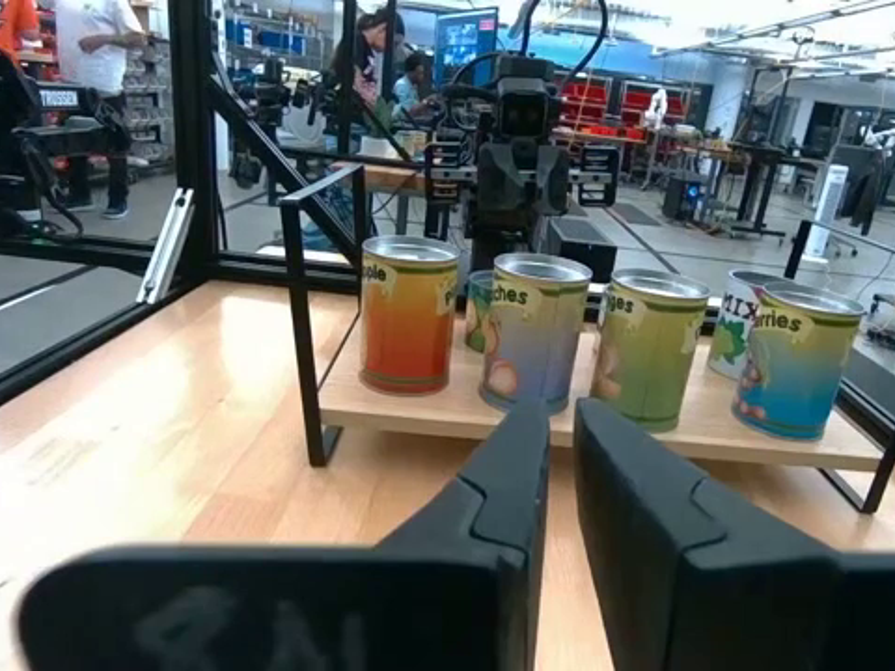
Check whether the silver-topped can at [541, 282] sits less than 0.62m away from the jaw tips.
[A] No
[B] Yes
[B]
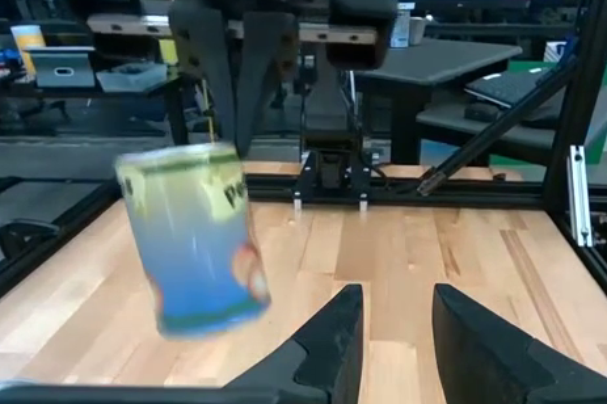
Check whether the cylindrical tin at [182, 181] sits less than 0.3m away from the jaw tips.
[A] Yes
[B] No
[A]
